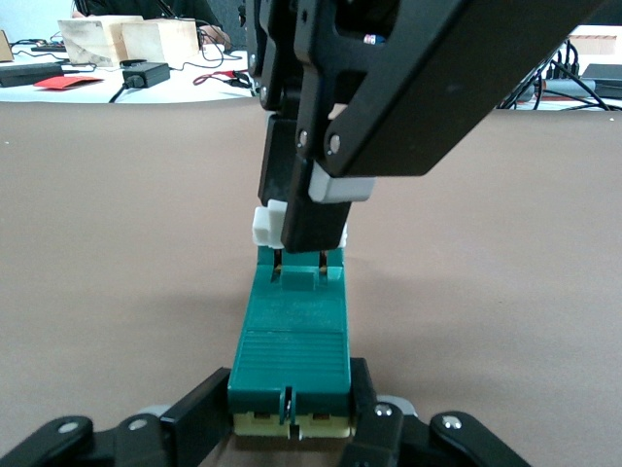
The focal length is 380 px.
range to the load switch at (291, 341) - 5.5 in.
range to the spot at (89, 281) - 8.4 in.
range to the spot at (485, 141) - 16.9 in.
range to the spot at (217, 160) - 14.7 in.
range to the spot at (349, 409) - 5.0 in.
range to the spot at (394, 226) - 10.6 in.
